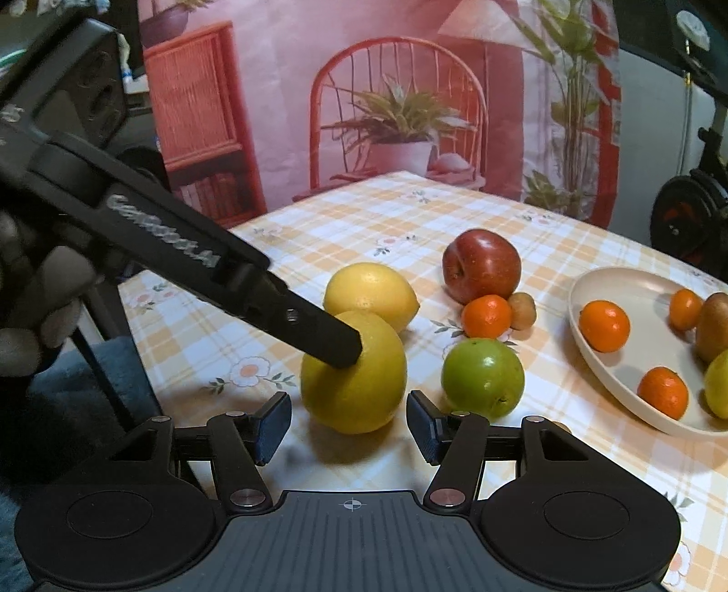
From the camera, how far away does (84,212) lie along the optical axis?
0.204ft

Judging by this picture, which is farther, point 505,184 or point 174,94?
point 505,184

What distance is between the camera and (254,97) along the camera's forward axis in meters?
0.568

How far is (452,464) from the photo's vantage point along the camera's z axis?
70 millimetres

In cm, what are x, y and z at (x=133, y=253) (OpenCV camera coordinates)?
(-5.4, -1.7, 7.2)

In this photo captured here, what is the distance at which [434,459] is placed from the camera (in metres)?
0.094

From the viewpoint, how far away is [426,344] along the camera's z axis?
234 millimetres

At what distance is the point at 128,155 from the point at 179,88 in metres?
0.464

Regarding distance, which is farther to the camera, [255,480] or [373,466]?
[373,466]

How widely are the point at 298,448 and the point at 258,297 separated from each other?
0.108m

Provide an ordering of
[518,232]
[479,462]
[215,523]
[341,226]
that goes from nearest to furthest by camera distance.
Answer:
[215,523]
[479,462]
[518,232]
[341,226]

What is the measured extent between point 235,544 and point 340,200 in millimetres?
533

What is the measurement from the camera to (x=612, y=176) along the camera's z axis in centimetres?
71.9

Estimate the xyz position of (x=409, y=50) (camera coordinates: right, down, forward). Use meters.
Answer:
(0.128, -0.563, 0.540)

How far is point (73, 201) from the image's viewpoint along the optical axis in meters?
0.060

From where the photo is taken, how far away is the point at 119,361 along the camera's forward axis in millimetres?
260

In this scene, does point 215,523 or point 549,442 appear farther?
point 549,442

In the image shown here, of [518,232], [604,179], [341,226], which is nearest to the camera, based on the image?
[518,232]

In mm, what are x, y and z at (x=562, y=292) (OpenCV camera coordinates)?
(194, -24, 266)

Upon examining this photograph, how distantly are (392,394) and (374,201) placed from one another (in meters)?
0.412

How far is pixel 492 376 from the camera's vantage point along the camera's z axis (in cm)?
15.3

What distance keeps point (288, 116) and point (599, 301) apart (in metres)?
0.653

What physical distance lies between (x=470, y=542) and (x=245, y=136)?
2.440ft
